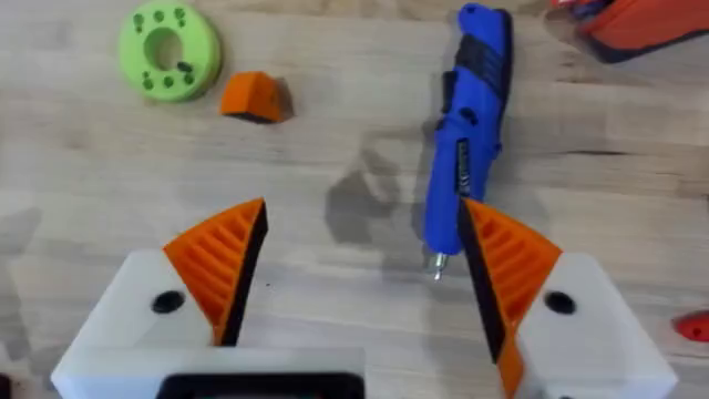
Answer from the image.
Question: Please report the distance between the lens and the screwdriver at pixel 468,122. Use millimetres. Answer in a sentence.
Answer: The distance between the lens and the screwdriver at pixel 468,122 is 319 mm.

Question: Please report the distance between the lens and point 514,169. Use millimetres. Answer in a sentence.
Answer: The distance between the lens and point 514,169 is 358 mm.

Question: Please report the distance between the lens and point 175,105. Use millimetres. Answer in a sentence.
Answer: The distance between the lens and point 175,105 is 379 mm.

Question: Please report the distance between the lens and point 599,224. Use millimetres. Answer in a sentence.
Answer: The distance between the lens and point 599,224 is 356 mm.

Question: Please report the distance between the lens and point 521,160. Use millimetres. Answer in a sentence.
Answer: The distance between the lens and point 521,160 is 356 mm.

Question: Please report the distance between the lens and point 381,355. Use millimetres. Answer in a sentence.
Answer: The distance between the lens and point 381,355 is 385 mm.

